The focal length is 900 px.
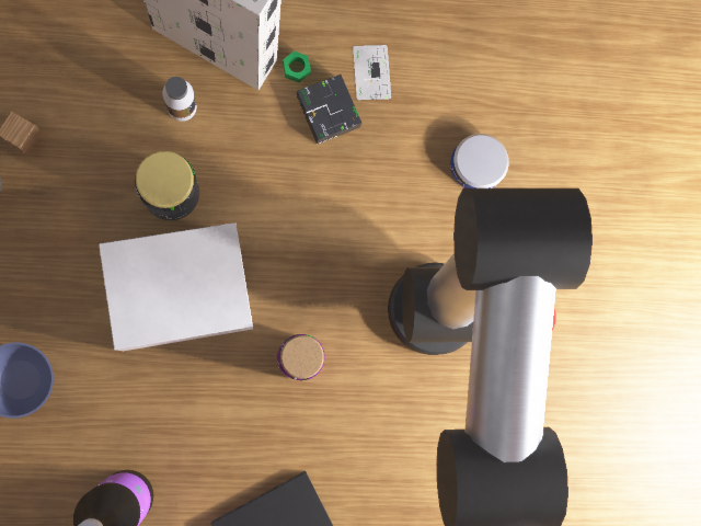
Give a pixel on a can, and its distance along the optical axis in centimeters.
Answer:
(479, 161), 135.6 centimeters

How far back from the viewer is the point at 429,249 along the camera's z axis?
53.84 inches

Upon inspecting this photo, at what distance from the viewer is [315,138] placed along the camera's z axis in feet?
4.44

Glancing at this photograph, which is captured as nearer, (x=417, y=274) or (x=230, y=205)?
(x=417, y=274)

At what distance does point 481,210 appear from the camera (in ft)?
2.81

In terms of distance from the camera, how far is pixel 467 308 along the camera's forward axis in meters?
1.07

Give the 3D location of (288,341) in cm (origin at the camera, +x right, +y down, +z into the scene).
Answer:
(-8.4, 10.6, 121.3)

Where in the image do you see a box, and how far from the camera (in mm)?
(329,109), 1349 mm

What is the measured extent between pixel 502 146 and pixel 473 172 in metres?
0.06

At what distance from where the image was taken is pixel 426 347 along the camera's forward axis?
4.310 feet

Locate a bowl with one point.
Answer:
(23, 379)

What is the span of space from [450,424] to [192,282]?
0.44m

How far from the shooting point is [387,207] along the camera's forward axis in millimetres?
1368

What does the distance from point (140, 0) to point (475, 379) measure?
0.82m

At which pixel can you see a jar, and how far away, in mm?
[300,357], 1211 mm

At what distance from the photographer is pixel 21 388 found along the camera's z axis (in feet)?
4.19

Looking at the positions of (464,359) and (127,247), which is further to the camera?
(464,359)

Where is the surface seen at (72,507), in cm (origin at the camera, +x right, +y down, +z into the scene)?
(-39.3, 34.6, 126.9)

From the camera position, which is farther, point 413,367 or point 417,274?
point 413,367

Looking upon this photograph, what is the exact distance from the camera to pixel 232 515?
1271 millimetres

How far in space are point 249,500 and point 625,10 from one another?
0.97 metres
